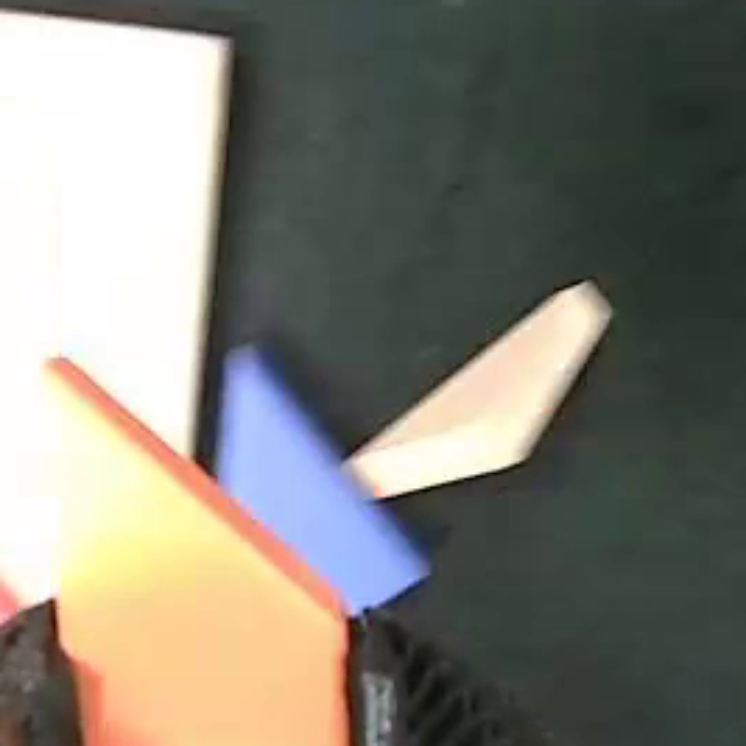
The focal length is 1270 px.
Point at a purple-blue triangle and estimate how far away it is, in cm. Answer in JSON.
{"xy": [280, 467], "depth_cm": 20.6}
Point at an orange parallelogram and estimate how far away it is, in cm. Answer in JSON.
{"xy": [208, 644], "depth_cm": 11.9}
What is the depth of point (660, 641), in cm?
21.9
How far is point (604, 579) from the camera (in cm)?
21.6
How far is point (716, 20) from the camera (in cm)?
18.3
